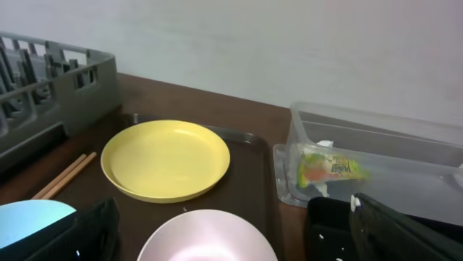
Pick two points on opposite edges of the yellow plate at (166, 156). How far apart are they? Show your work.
True size ≈ 18.0 cm
Edges: (101, 161), (229, 161)
Size in the image = 229 − 101 = 128 px
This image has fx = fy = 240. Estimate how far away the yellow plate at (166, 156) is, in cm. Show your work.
Depth = focal length × true size ÷ size in the image = 240 × 18.0 ÷ 128 = 33.8 cm
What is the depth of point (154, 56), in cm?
61.8
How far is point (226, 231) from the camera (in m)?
0.233
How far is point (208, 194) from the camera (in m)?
0.319
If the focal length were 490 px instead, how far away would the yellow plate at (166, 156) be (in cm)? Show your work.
Depth = focal length × true size ÷ size in the image = 490 × 18.0 ÷ 128 = 68.9 cm
